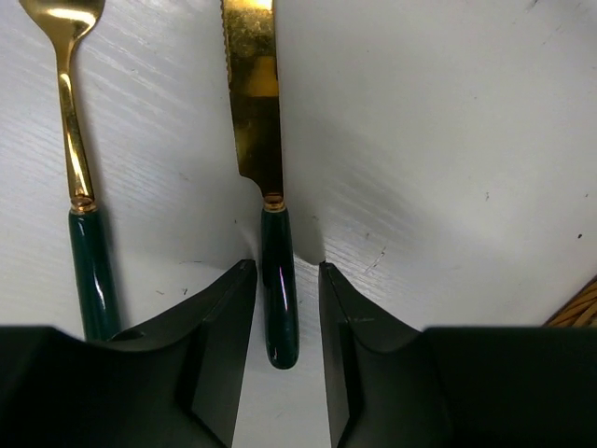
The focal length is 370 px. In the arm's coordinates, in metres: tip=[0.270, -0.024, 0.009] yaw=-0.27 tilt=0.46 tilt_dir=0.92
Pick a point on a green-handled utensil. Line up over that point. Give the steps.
Green-handled utensil: pixel (67, 21)
Going straight down, the gripper lands at: (283, 268)
Offset right in the picture ≈ -0.059 m
Offset up in the picture ≈ 0.087 m
Picture right, in the arm's axes = (cos(yaw), sin(yaw)) = (cos(-0.27), sin(-0.27)) = (0.964, -0.267)
Picture up, in the arm's axes = (-sin(yaw), cos(yaw)) = (0.267, 0.964)
Move = offset right × picture right + offset up × picture up = -0.059 × (0.964, -0.267) + 0.087 × (0.267, 0.964) = (-0.034, 0.100) m
New position = tip + move = (0.270, -0.024) + (-0.034, 0.100) = (0.236, 0.076) m
Length of the move = √((-0.034)² + 0.100²) = 0.106 m
Lined up before the move (within 0.02 m)? 0.106 ≥ 0.02, so no
